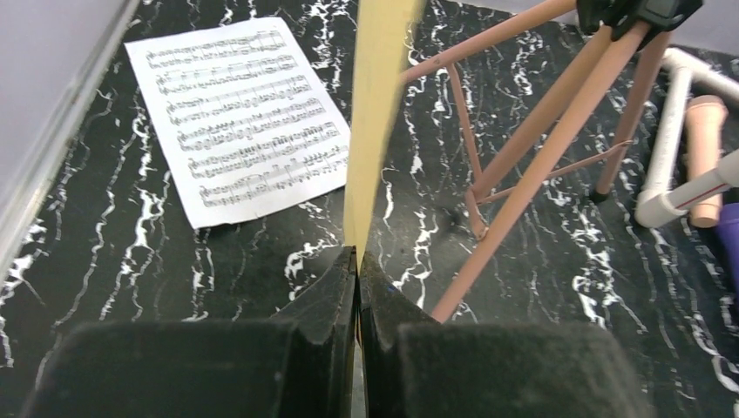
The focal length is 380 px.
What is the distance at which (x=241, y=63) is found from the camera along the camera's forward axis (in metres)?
0.491

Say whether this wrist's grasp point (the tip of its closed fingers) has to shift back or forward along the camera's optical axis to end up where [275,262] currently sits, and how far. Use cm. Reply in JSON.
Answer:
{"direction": "forward", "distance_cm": 22.7}

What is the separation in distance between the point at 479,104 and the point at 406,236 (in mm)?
248

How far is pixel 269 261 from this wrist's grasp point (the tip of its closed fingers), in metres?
0.245

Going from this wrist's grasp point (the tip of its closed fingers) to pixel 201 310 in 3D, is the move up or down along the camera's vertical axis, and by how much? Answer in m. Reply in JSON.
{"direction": "down", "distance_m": 0.072}

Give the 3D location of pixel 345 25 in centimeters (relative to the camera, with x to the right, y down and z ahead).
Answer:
(-2.6, -28.2, 56.5)

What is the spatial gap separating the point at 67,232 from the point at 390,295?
38.7 centimetres

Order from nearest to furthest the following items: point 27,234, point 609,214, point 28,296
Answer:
point 28,296 < point 27,234 < point 609,214

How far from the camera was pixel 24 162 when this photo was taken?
0.378m

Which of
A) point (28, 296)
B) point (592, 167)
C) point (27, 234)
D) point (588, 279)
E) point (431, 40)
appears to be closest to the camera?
point (28, 296)

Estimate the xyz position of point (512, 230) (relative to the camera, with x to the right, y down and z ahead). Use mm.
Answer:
(178, 21, 445)

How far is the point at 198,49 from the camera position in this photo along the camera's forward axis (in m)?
0.488

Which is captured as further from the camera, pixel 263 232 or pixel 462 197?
pixel 462 197

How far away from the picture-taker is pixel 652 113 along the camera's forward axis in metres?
0.596

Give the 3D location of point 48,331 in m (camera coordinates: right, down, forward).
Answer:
(-0.266, 0.100, 0.314)

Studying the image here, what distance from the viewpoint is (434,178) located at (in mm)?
459

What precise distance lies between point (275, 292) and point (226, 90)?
265 millimetres

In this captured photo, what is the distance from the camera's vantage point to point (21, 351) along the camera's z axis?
1.000ft

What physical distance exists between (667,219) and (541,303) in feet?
0.653

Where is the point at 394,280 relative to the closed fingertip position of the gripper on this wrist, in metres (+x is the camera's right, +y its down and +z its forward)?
(0.035, 0.052, 0.239)

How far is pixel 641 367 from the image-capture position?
1.284 feet

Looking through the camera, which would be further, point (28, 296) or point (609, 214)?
point (609, 214)

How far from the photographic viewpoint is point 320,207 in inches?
16.28

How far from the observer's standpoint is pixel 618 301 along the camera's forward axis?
1.390 ft

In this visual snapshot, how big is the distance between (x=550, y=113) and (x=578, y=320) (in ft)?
0.795

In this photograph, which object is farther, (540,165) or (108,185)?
(108,185)

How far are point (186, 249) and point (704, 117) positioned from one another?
730 mm
